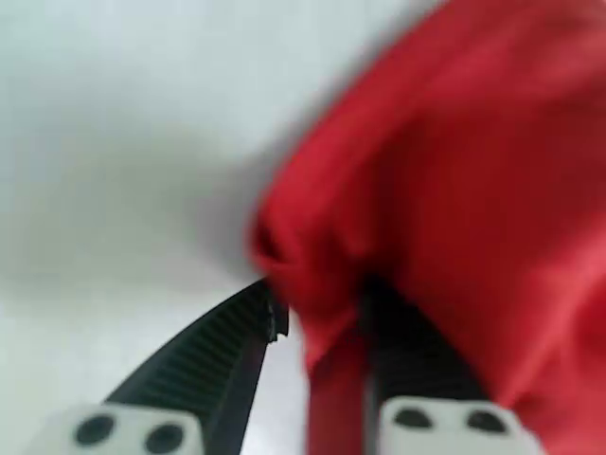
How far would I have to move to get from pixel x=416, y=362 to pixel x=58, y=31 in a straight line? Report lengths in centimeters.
11.4

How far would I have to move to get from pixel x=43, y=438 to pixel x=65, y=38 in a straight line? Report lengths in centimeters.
8.9

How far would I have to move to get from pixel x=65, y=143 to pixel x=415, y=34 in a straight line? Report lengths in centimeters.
9.5

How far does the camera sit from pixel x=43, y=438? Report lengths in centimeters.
6.9

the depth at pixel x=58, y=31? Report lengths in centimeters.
10.3

